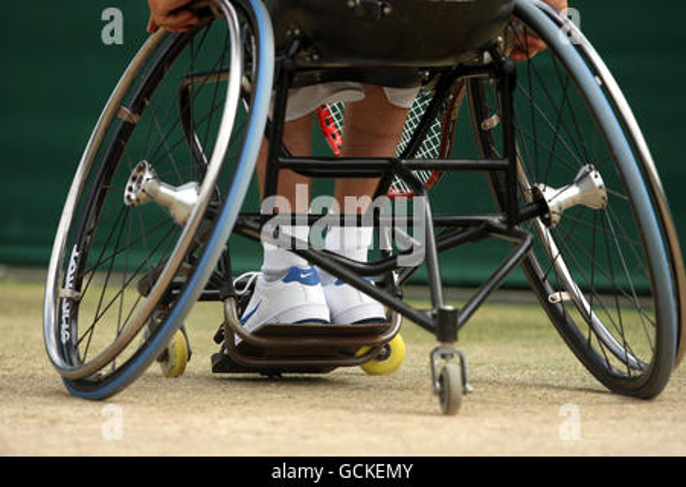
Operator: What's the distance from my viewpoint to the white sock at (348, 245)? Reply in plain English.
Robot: Relative to the camera, the white sock at (348, 245) sits at a depth of 118.2 in.
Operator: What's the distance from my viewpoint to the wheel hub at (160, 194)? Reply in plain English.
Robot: Relative to the camera, the wheel hub at (160, 194) sits at a depth of 102.5 in.
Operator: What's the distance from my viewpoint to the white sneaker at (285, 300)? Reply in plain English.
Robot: Relative to the camera, the white sneaker at (285, 300) sits at a depth of 114.3 in.
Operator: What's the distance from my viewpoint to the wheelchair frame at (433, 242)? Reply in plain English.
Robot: Relative to the camera, the wheelchair frame at (433, 242) sits at a depth of 101.1 in.
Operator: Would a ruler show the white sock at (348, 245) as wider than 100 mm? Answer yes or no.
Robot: No.
